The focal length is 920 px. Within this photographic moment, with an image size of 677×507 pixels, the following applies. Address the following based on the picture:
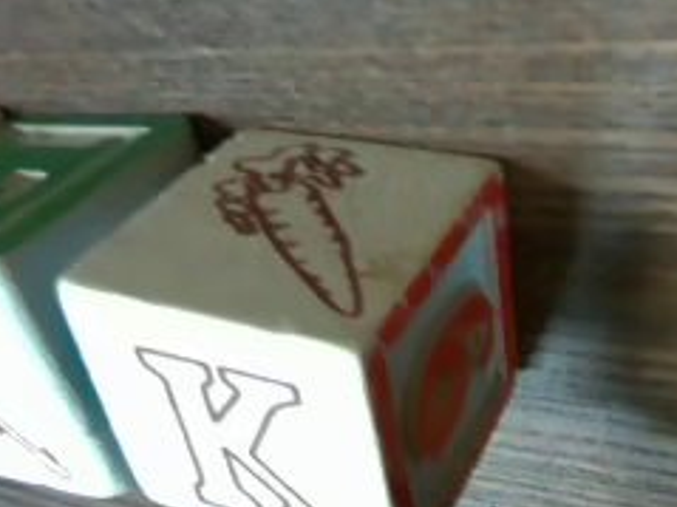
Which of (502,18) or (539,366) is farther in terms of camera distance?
(539,366)

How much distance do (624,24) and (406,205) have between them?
2.5 centimetres

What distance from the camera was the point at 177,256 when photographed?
8.2 centimetres

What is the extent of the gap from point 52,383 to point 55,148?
0.089 ft

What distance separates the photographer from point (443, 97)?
87 mm

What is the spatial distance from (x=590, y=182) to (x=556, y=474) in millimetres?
42

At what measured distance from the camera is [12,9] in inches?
4.34

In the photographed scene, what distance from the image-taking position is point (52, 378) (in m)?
0.093

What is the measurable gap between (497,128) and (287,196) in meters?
0.021

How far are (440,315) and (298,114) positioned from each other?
3.0cm

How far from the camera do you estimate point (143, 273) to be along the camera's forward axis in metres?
0.081

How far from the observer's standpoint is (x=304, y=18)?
0.296 ft

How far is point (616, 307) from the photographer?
0.298 ft

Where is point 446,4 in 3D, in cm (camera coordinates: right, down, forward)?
(1.0, -2.2, 8.1)

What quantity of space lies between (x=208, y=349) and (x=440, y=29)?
0.114ft

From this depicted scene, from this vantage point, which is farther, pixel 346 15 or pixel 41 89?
pixel 41 89

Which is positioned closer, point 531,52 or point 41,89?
point 531,52

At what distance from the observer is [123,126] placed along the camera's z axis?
0.352ft

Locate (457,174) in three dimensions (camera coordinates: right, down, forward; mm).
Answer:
(12, -8, 87)

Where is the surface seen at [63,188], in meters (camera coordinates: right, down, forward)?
(-0.026, -0.007, 0.097)

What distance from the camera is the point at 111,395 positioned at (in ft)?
0.285
